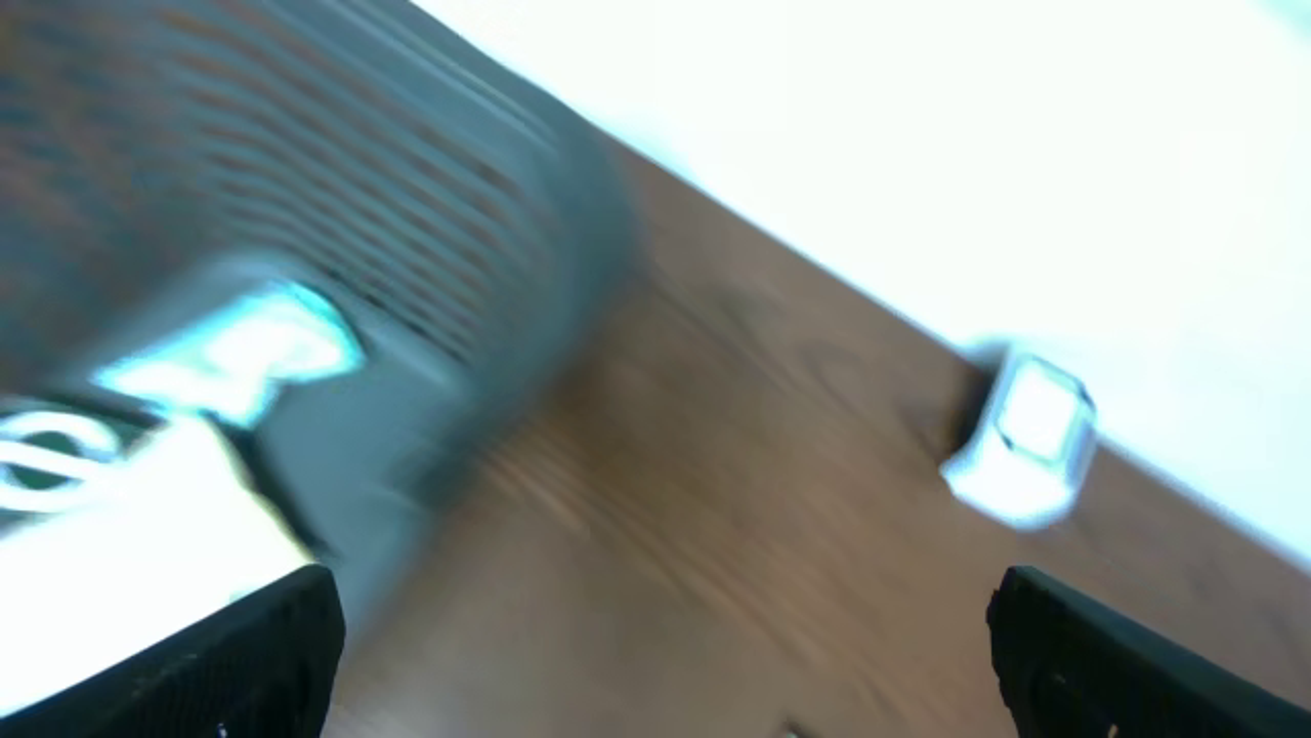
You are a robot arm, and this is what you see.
From the viewpoint of this photo, the teal-white packet is 42.0 centimeters away.
The real-world width of the teal-white packet is close to 7.4 centimeters.
